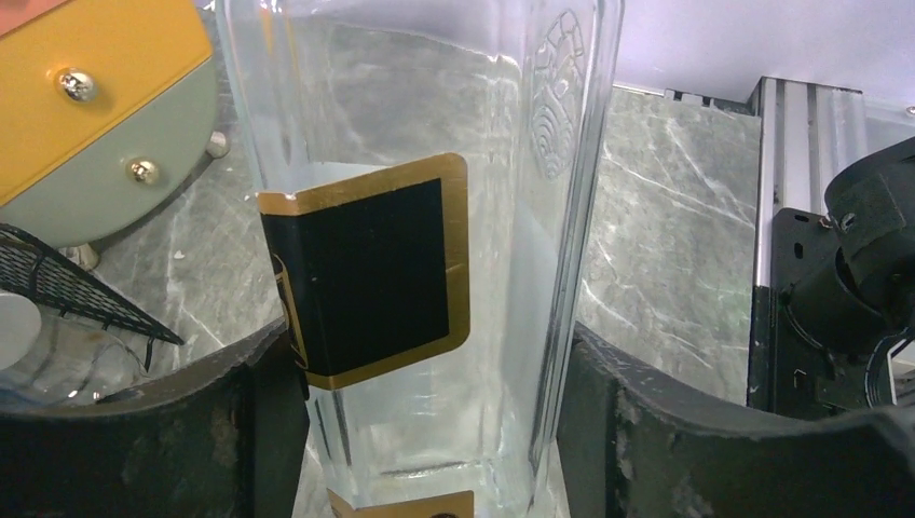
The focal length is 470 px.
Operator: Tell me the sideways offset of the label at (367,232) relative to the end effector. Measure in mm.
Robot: left by 10
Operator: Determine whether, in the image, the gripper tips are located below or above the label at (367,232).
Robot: below
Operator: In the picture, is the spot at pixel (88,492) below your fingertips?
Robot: yes
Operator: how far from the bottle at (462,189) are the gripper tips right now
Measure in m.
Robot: 0.068
